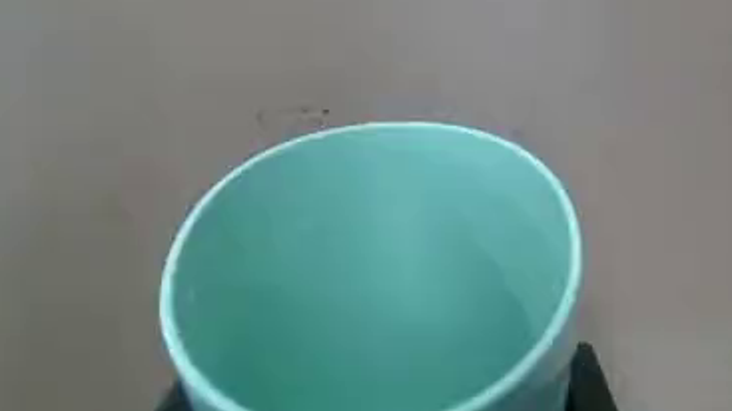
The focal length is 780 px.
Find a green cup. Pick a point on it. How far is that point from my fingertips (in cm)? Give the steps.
Where the fingertips would meet: at (401, 367), depth ≈ 15.6 cm
Green cup: at (371, 284), depth ≈ 15.1 cm
Forward = object depth - fingertip depth = 15.1 - 15.6 = -0.5 cm
Right of the fingertips ≈ -0.5 cm
Down from the fingertips ≈ -1.8 cm
Distance = √(forward² + right² + down²) = √((-0.5)² + (-0.5)² + (-1.8)²) = 1.9 cm
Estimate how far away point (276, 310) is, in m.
0.14
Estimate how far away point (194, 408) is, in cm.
10.8
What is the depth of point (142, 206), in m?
0.32
